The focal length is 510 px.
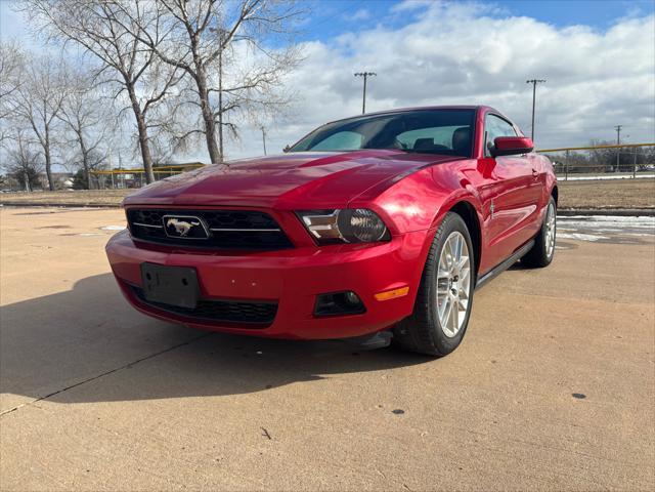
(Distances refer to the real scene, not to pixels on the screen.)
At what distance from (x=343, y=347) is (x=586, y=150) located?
25.7 m

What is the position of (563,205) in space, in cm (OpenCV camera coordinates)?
(549, -94, 1178)

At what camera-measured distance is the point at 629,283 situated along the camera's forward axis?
4.27 m

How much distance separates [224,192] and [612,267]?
4192mm

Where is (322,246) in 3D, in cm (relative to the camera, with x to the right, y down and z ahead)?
(-2, 0, 223)

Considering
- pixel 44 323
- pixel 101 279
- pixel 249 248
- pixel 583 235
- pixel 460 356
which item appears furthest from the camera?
pixel 583 235

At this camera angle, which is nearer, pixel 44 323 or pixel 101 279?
pixel 44 323

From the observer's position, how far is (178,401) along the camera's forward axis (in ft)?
7.51

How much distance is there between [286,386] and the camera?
2414 millimetres

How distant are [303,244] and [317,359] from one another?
80 cm

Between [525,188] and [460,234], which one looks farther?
[525,188]

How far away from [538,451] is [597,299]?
93.0 inches

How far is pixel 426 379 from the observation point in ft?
8.01

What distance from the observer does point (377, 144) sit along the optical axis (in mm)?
3557

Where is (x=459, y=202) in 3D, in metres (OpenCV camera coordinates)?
(0.72, -0.24, 2.78)

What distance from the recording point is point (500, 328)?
318cm

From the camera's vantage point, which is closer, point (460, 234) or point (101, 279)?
point (460, 234)

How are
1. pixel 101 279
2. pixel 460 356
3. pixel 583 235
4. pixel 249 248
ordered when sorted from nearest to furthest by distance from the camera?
pixel 249 248 < pixel 460 356 < pixel 101 279 < pixel 583 235

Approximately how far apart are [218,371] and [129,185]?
44.3 metres

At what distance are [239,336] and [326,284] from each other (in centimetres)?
115

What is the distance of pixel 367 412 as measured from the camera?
84.4 inches

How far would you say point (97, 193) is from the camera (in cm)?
3278

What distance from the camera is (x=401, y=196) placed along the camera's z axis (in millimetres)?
2346
